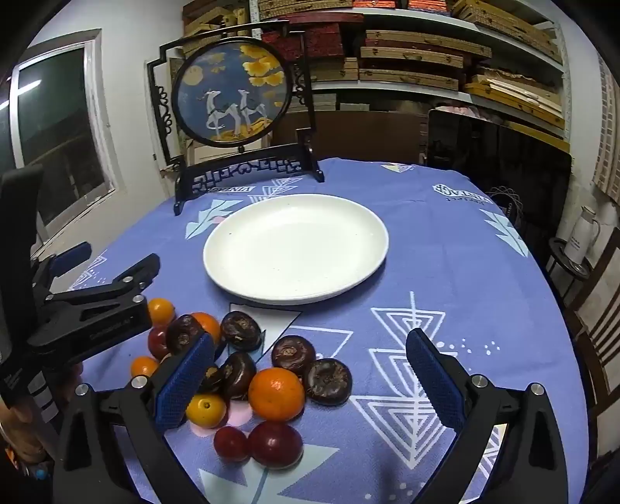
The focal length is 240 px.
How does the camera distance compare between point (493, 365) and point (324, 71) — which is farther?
point (324, 71)

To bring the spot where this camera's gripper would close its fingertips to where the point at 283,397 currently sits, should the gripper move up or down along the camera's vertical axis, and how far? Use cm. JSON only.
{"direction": "down", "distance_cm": 5.9}

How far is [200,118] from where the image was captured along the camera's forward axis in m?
0.461

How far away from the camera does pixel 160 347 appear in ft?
0.639

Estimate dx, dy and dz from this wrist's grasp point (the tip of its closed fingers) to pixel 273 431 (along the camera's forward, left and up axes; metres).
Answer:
(0.002, 0.027, -0.077)

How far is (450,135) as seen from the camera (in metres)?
0.895

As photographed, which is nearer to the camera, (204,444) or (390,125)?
(204,444)

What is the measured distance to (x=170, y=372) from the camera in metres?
0.072

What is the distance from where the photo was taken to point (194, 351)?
0.296ft

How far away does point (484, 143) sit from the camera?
835 millimetres

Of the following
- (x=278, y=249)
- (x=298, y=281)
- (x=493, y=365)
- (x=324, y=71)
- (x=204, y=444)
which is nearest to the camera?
(x=204, y=444)

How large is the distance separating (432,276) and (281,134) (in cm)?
124.7

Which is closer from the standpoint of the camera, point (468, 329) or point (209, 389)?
point (209, 389)

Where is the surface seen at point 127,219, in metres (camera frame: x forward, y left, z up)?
(1.105, 1.109, 0.270)

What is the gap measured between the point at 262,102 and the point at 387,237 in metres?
0.460

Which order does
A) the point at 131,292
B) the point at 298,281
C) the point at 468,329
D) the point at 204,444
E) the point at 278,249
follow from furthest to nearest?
the point at 278,249
the point at 298,281
the point at 468,329
the point at 204,444
the point at 131,292

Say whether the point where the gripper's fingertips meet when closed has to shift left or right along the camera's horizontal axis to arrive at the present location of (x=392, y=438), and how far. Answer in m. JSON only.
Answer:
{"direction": "right", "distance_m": 0.062}

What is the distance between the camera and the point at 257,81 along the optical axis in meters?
0.442

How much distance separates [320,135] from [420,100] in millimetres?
600

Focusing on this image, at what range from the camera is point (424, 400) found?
0.163m

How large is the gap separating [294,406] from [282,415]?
1.1 cm

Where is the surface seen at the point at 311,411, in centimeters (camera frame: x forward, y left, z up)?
(17.0, 0.0, -12.2)

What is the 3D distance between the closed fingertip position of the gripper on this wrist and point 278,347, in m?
0.089

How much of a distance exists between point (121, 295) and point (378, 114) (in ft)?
4.210

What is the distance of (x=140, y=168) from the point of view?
3.624ft

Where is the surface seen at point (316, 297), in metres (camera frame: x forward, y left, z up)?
(0.229, -0.005, -0.032)

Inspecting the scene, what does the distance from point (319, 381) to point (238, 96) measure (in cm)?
60.2
